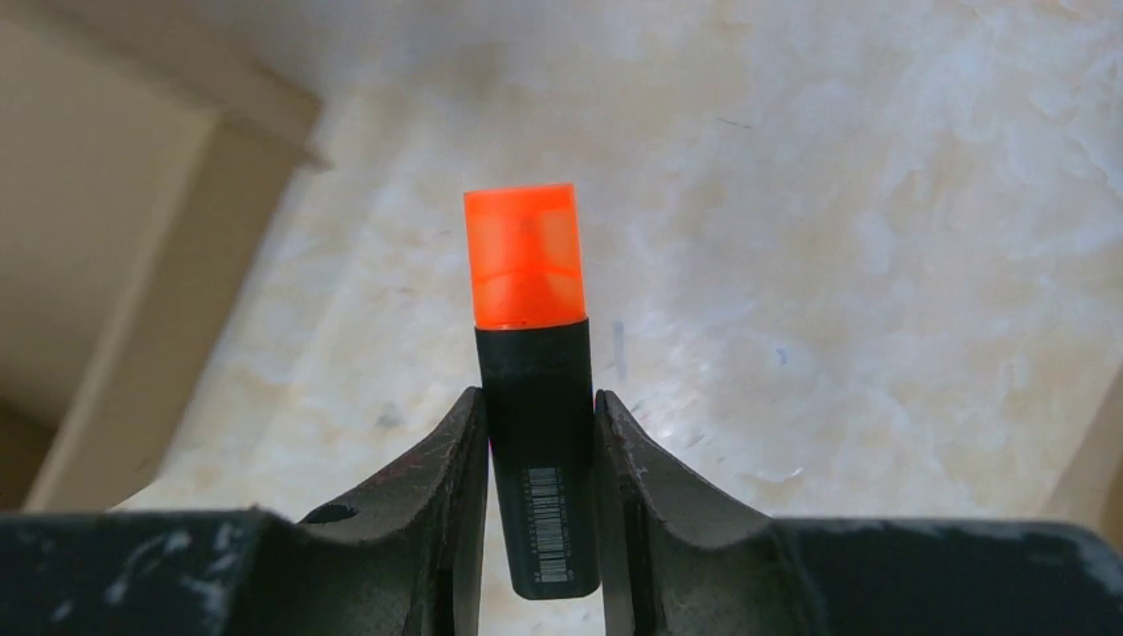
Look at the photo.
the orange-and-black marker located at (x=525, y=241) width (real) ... 25 millimeters
